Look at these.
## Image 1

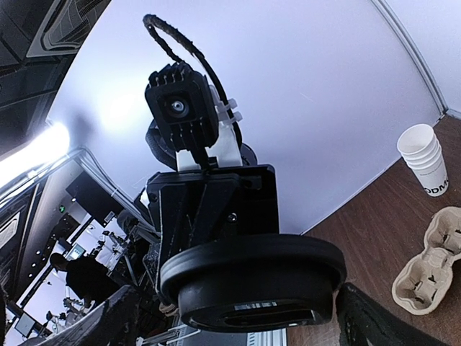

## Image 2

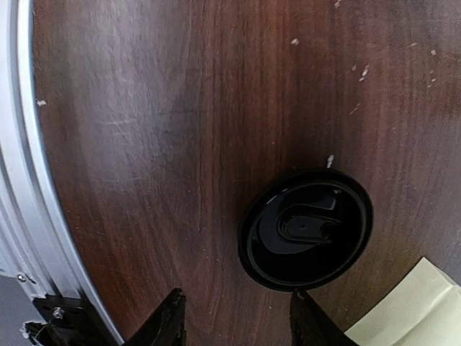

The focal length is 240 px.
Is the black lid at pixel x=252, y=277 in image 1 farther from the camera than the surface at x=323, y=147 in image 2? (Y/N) N
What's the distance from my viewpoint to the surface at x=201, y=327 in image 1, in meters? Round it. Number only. 0.10
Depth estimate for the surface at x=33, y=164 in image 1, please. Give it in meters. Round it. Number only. 0.52
